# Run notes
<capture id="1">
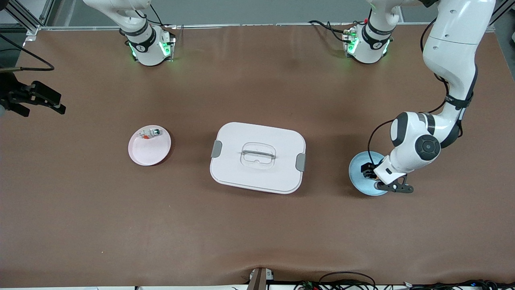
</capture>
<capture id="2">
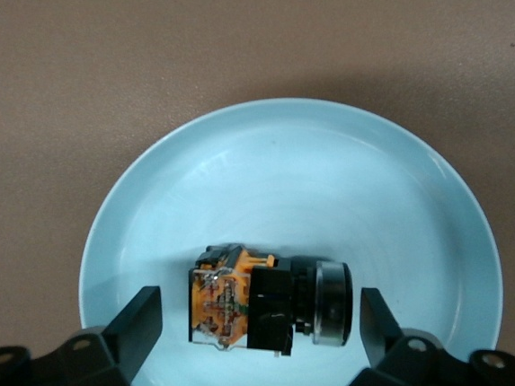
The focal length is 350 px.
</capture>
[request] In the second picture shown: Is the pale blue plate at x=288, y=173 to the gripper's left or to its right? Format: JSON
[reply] {"value": "right"}
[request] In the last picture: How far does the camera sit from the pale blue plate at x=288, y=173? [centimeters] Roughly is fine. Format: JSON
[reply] {"value_cm": 15}
